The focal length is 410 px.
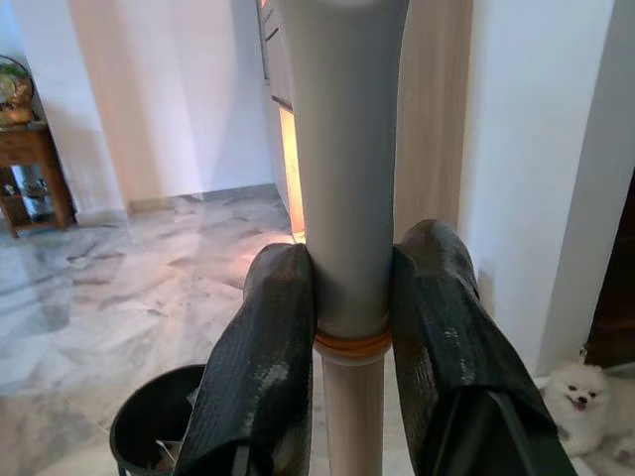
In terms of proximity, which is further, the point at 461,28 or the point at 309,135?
the point at 461,28

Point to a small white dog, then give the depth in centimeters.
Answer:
(577,409), 102.1 centimeters

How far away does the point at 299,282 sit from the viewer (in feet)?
0.268

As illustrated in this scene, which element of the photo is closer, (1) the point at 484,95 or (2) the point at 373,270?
(2) the point at 373,270

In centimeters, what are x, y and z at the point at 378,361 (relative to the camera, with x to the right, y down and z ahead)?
(1.5, 3.4, 10.9)

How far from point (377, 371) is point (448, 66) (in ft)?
4.004

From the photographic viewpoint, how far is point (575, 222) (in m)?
0.918

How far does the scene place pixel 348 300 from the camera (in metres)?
0.091

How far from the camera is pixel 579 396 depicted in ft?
3.373

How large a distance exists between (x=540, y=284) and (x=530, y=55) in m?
0.565

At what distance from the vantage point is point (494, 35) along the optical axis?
105.8 centimetres

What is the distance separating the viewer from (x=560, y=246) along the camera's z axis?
950 mm

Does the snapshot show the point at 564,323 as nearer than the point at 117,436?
No

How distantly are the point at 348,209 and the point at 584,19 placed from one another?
101.9 centimetres

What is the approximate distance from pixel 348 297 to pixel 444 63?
4.007 ft

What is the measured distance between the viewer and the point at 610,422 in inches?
39.48

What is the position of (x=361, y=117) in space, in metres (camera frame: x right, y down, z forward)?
(0.007, -0.022, 0.073)

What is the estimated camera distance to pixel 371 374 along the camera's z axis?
4.26 inches
